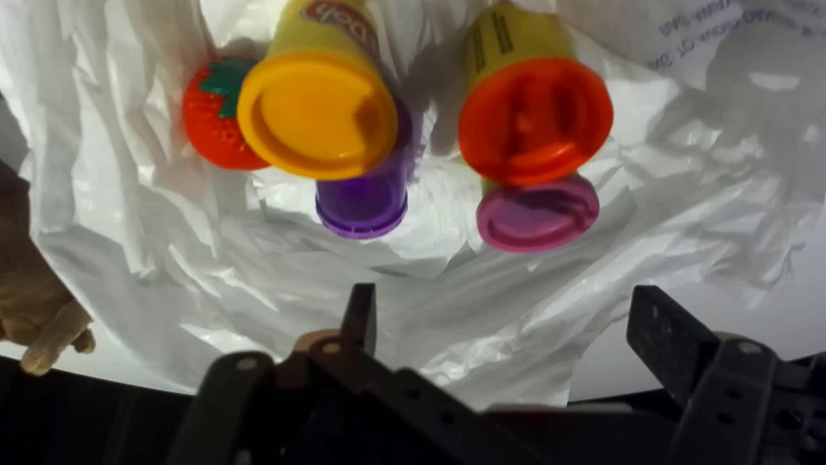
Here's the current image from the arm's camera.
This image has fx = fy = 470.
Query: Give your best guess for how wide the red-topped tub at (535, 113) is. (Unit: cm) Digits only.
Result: 4.5
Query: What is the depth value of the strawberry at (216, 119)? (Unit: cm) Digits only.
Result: 17.6
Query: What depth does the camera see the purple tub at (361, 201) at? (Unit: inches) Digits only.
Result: 8.5
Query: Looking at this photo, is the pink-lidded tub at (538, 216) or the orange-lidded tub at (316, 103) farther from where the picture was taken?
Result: pink-lidded tub
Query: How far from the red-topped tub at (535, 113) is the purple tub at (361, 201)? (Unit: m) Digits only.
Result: 0.091
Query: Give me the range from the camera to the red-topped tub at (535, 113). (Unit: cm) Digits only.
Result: 15.9
